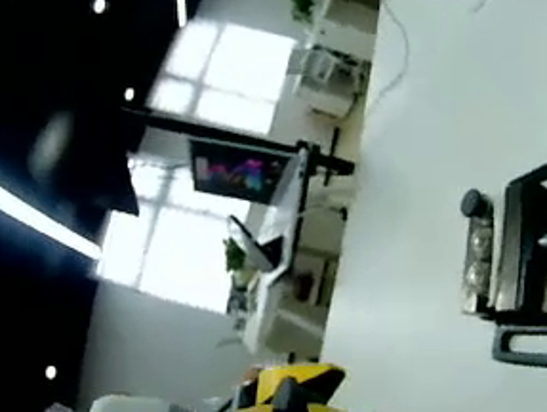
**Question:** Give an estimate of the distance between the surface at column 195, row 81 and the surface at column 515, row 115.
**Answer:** 15.1 feet.

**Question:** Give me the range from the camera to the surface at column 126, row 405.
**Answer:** 0.7 feet.

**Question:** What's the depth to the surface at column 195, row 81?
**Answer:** 14.9 feet.

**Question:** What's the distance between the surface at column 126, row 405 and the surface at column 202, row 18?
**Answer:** 17.1 feet.

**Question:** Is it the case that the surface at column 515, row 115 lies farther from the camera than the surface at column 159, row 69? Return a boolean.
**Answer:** False

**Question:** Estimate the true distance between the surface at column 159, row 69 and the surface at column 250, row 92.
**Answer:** 3.7 feet.

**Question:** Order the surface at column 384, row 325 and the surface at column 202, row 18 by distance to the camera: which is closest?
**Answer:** The surface at column 384, row 325.

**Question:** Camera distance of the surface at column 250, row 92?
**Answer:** 15.0 feet.

